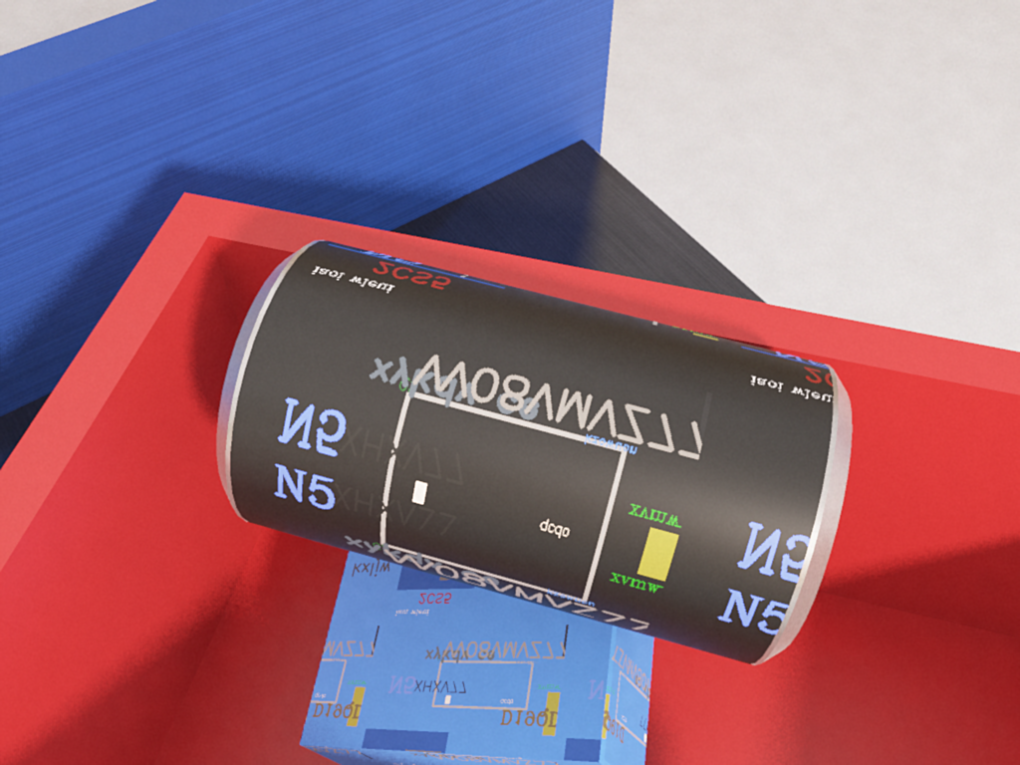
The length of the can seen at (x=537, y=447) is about 12.1 centimetres.
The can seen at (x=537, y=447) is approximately 6.3 centimetres in width.
